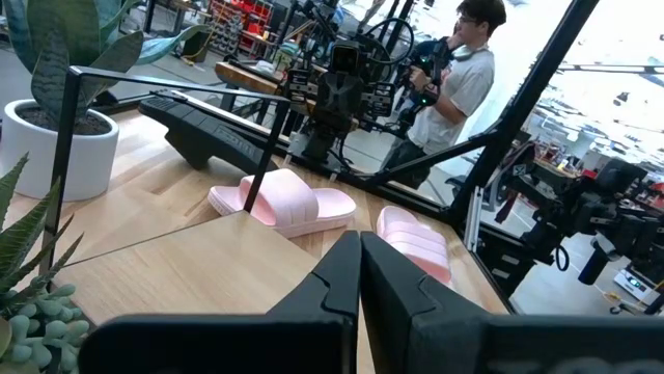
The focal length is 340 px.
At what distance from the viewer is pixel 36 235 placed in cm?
17.5

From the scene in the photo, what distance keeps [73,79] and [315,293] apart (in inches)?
8.47

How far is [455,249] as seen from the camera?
69.4 centimetres

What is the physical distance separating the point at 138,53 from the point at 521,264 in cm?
91.3

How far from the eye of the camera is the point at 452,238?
0.752 m

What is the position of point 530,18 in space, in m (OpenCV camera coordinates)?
(2.038, -1.775, 3.447)

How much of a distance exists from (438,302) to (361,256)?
2.8 centimetres

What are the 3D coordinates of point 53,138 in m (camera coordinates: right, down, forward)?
(-0.268, -0.048, 0.317)

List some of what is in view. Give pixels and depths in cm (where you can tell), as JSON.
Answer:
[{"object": "person", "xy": [455, 84]}, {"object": "pink slides", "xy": [282, 199], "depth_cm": 45.9}]

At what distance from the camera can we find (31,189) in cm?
33.4

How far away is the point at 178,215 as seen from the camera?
1.371 ft

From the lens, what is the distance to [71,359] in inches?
6.64

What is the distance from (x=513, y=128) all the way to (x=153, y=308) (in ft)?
2.453

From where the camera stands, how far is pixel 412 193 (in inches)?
33.16

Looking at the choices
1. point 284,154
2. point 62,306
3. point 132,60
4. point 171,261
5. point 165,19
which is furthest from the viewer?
point 165,19

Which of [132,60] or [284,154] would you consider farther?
[284,154]

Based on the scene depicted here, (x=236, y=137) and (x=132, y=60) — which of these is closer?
(x=132, y=60)

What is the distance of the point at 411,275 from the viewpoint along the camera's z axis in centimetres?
7.4
